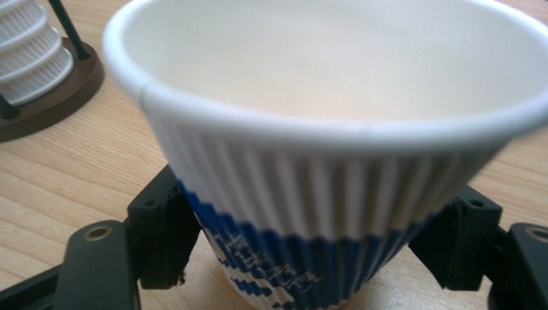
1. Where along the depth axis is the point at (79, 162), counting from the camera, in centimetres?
15.2 cm
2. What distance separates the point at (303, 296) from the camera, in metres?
0.064 m
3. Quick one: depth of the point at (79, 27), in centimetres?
25.6 cm
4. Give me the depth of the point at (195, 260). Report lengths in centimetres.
11.8 cm
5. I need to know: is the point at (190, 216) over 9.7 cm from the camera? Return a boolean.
False
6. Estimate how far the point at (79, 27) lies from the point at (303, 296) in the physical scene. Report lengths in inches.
12.0 in
